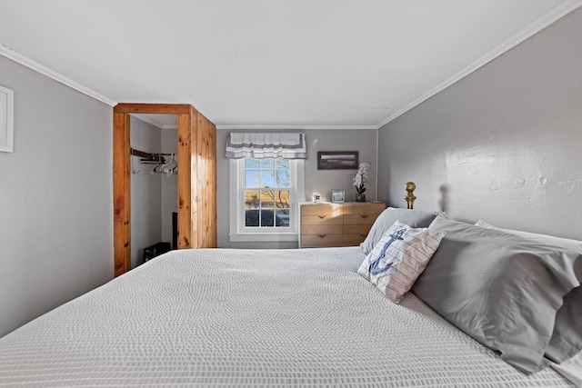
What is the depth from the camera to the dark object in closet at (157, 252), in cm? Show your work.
Opposite edges: (142, 256), (170, 243)
Physical size across the view ≈ 42.5 cm
Size in the image = √((170 - 142)² + (256 - 243)²) = 31 px
Focal length ≈ 270 px
Depth = focal length · physical size / size in the image = 270 · 42.5 / 31 = 370.2 cm
